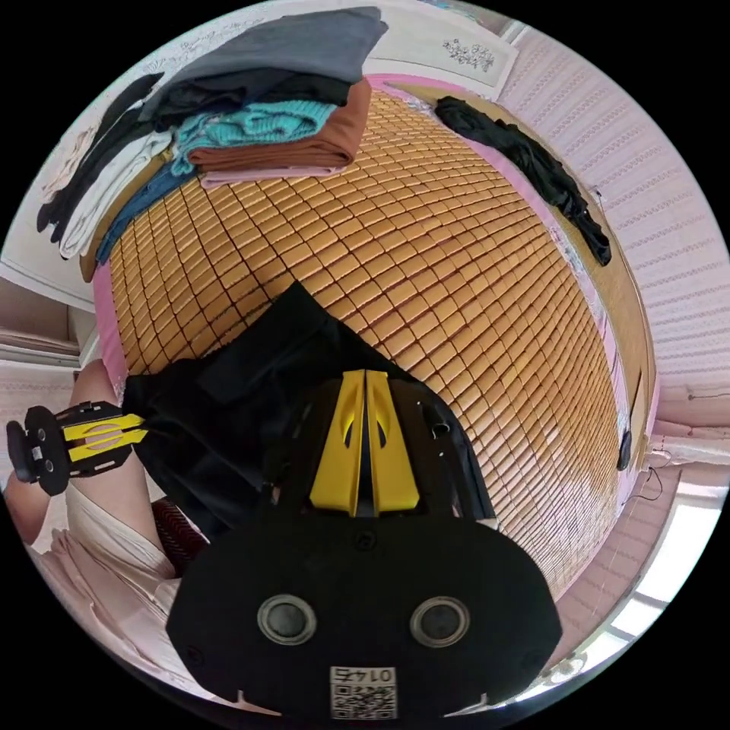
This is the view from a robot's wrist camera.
[request] Need depth of point [261, 385] from the camera.
[reply] 172 mm.
[request] Say how far point [350, 287] is from point [238, 220].
[reply] 158 mm.
[request] I'd like the distance from the camera to point [266, 268].
[reply] 182 mm.
[request] In this picture, how far from the camera is point [350, 287]?
[reply] 193 mm.
[request] Point [495, 274] — depth?
[reply] 221 mm.
[request] how far away is point [520, 471] from the camera in this shot
[reply] 217 mm.
